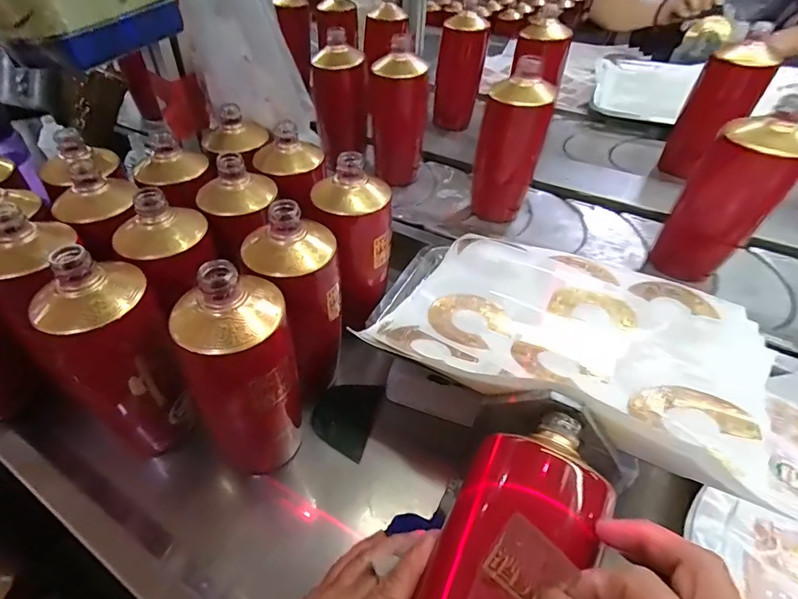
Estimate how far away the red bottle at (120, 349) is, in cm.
35.6
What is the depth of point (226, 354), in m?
0.295
